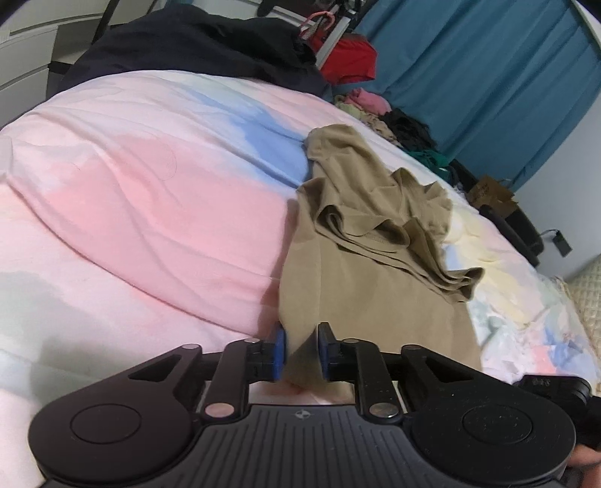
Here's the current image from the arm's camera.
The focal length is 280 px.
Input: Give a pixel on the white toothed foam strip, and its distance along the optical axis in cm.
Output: I'd need a view that shows the white toothed foam strip, and this one doesn't.
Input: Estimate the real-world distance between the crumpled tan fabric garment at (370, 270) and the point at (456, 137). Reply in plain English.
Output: The 3D distance between the crumpled tan fabric garment at (370, 270) and the point at (456, 137) comes to 173.7 cm.
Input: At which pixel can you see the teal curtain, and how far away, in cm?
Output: (488, 75), 112.7 cm
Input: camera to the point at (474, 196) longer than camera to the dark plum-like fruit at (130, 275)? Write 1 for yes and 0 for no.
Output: I don't see a dark plum-like fruit.
